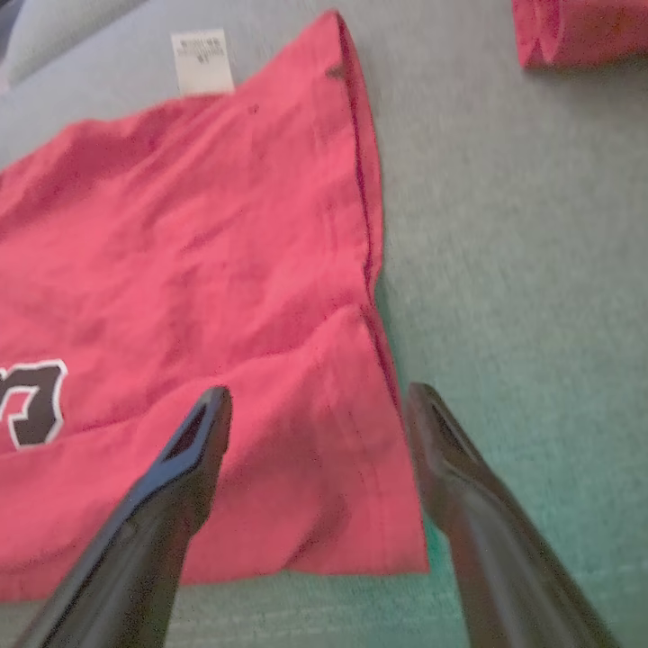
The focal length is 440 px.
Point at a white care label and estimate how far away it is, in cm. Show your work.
Pixel: (202, 62)
Edges: (197, 30), (206, 93)
Span in pixels = √((206 − 197)² + (93 − 30)²) = 64 px
Real span ≈ 3.4 cm
Depth = focal length × real span ÷ span in pixels = 440 × 3.4 ÷ 64 = 23.4 cm
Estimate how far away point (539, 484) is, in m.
0.130
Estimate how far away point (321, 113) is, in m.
0.182
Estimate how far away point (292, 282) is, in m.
0.158
